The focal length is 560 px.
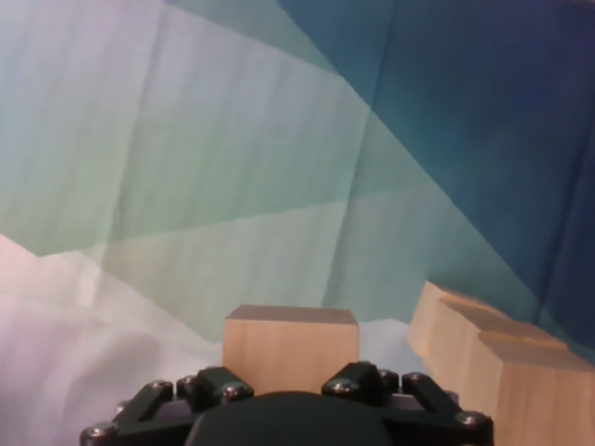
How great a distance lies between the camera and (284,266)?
1.756ft

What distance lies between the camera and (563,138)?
52.4cm

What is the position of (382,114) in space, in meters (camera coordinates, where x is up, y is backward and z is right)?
(0.102, -0.525, 0.080)

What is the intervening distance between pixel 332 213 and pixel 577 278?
238mm

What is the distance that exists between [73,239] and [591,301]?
0.496 meters

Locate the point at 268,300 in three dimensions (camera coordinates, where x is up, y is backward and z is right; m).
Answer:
(-0.074, -0.537, -0.028)

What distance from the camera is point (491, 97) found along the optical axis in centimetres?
52.3

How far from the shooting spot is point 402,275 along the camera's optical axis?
53.4cm

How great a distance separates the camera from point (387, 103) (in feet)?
1.722

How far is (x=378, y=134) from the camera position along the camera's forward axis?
527 millimetres

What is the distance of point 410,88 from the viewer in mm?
524

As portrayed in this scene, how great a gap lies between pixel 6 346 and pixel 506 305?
18.87 inches

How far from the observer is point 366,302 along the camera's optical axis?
21.10 inches

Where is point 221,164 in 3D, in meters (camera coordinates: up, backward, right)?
(0.056, -0.531, -0.072)

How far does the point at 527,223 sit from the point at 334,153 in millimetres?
194

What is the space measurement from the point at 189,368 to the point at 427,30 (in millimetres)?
391

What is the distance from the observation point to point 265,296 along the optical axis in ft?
1.761

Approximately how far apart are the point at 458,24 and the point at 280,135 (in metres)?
0.194
